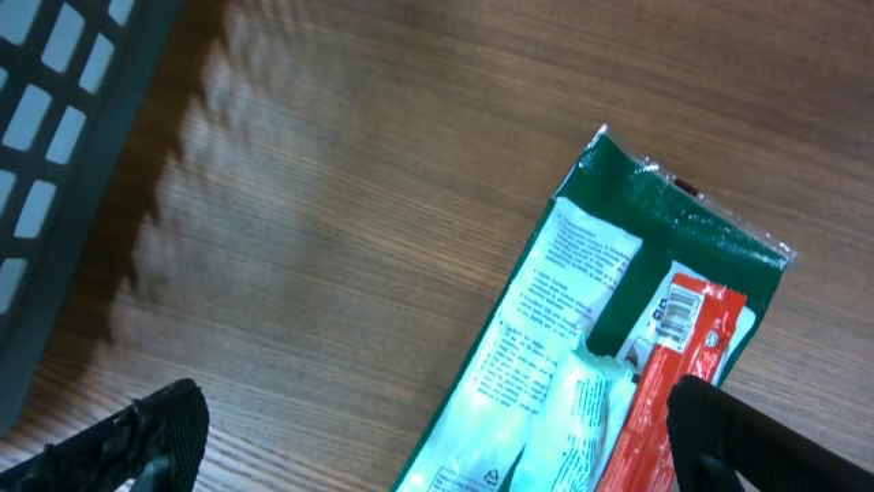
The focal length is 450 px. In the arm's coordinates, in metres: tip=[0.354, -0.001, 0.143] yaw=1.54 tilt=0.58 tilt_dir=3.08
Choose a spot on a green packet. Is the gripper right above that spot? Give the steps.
Green packet: pixel (630, 230)
Where the gripper would land: (432, 342)
Error right in the image ≈ 0.108 m
Error up in the image ≈ 0.063 m
Image right, in the arm's axes = (cos(yaw), sin(yaw)) = (cos(1.54), sin(1.54)) = (0.031, 1.000)
Image up, in the arm's axes = (-sin(yaw), cos(yaw)) = (-1.000, 0.031)
Move = error right × image right + error up × image up = 0.108 × (0.031, 1.000) + 0.063 × (-1.000, 0.031) = (-0.060, 0.110) m
New position = tip + move = (0.354, -0.001) + (-0.060, 0.110) = (0.294, 0.109) m
Distance to move = √((-0.060)² + 0.110²) = 0.125 m
Lined up (within 0.02 m)? 0.125 ≥ 0.02, so no
